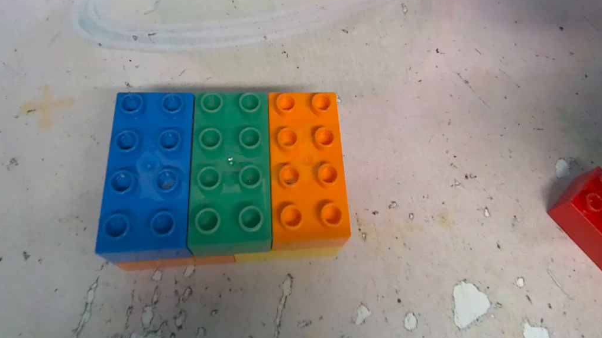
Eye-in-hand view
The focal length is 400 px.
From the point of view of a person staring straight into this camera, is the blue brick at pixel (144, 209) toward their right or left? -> right
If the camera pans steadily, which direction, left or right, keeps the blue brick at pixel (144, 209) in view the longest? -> left
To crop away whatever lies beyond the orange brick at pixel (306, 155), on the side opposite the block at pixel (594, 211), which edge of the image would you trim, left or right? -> left
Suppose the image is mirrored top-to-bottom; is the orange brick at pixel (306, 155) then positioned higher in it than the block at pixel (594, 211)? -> no
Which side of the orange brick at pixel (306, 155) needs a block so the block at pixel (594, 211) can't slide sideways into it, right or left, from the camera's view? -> right
